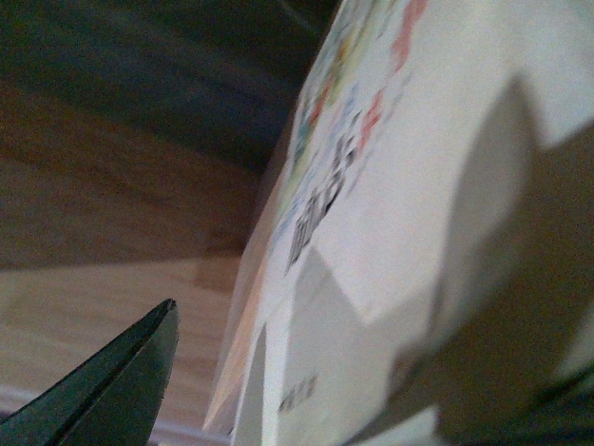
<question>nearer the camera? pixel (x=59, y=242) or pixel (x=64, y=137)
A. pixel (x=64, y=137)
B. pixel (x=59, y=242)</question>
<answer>B</answer>
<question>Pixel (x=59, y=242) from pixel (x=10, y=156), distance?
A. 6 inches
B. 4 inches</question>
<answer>B</answer>
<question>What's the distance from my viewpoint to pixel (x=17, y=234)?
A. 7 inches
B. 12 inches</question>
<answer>B</answer>
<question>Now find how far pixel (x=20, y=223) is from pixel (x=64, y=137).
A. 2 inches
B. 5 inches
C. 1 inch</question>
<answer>B</answer>
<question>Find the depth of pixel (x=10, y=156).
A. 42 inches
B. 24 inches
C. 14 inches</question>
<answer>C</answer>
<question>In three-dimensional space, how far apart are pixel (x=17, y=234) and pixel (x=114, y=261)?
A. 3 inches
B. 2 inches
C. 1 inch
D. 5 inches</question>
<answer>A</answer>
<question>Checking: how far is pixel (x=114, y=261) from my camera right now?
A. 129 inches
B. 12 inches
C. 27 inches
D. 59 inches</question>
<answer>B</answer>
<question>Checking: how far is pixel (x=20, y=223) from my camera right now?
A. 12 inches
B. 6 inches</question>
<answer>A</answer>
